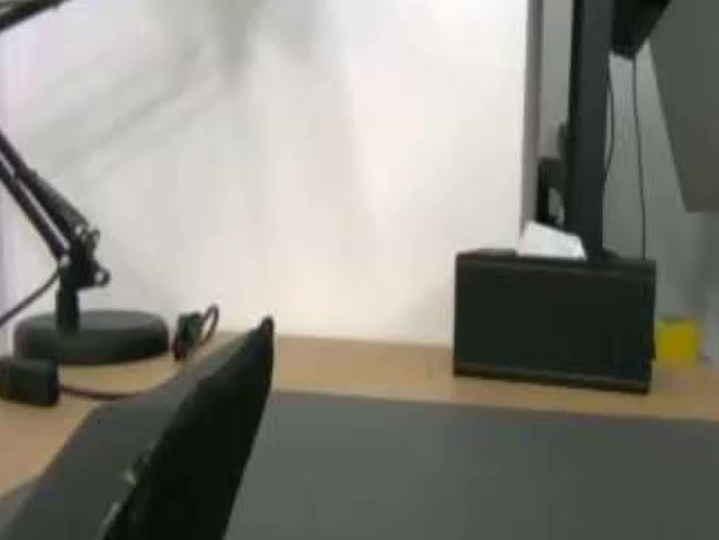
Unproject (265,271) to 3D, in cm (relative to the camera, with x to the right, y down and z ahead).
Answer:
(-11.4, 0.4, 96.0)

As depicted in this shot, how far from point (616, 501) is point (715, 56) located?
1.64 m

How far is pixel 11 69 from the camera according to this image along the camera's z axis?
41.06 inches

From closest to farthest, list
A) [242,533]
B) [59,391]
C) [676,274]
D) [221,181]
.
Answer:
1. [242,533]
2. [59,391]
3. [221,181]
4. [676,274]

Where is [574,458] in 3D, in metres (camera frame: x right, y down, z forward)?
(0.147, 0.097, 0.481)

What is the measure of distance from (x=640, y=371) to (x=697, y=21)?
1.40 metres

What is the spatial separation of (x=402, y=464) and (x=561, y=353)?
267 millimetres

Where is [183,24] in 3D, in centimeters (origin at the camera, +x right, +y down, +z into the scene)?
(-21.0, -22.2, 97.8)

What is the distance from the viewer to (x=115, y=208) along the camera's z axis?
1.01 m

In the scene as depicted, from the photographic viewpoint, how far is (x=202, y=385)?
114mm

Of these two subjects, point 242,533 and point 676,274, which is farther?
point 676,274

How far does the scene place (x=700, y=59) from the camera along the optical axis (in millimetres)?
1845

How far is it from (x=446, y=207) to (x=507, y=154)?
8.8cm

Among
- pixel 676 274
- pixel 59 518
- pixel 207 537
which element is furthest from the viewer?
pixel 676 274

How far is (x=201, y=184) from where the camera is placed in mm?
979

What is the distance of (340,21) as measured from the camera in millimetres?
927

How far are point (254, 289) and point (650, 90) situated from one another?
2.31 meters

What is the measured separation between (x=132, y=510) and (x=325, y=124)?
85.5 centimetres

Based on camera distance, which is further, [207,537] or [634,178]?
[634,178]

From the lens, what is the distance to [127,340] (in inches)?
30.31

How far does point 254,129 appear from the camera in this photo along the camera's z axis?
958 mm

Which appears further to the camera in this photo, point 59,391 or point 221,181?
point 221,181

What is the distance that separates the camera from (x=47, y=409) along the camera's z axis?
60.5 cm
